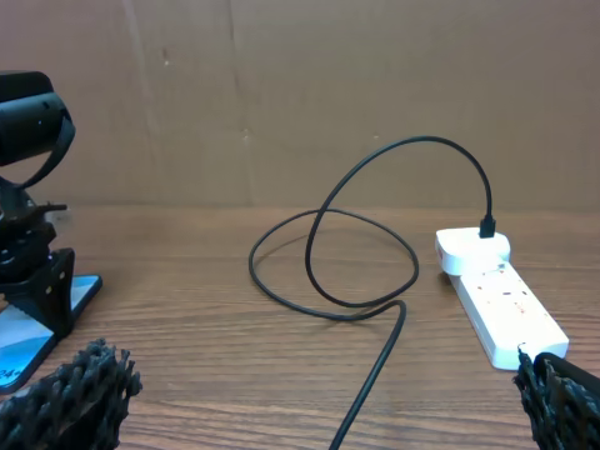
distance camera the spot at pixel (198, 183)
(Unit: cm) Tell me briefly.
Looks like 65.4cm.
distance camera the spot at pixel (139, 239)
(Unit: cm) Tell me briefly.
Looks like 57.3cm.
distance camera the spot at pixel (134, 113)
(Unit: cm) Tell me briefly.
Looks like 61.8cm.
